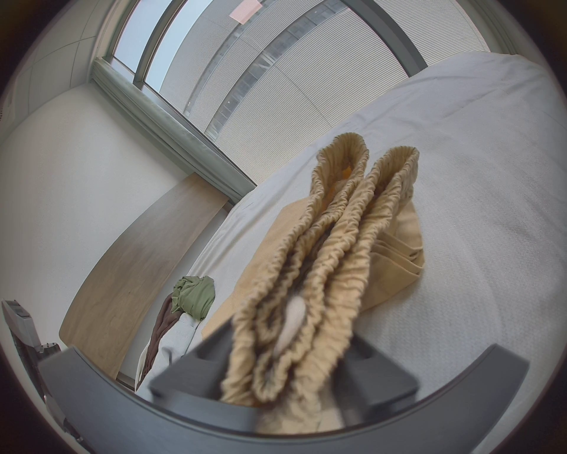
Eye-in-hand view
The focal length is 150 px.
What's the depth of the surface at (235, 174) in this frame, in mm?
1126 millimetres
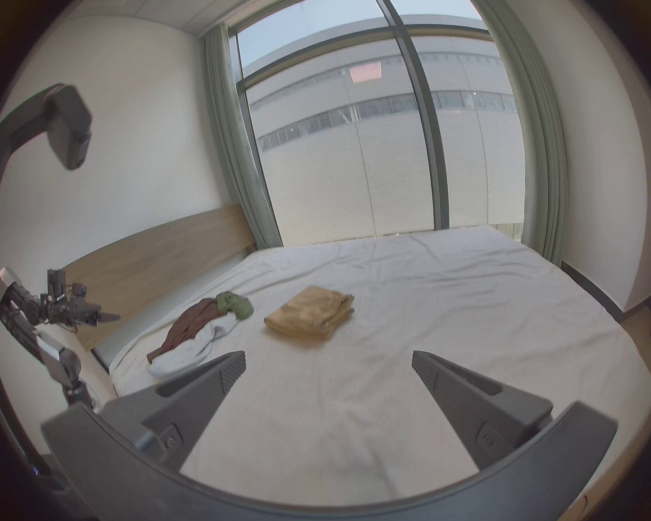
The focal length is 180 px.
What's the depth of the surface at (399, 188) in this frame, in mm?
1280 millimetres
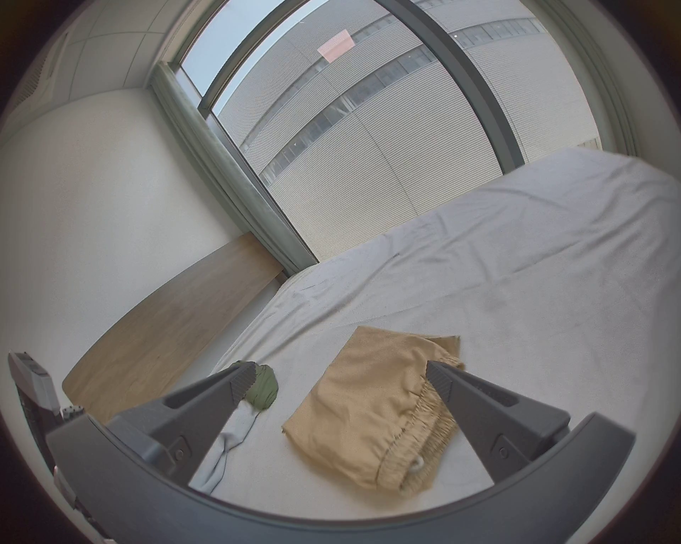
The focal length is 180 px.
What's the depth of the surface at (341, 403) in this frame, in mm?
227 millimetres
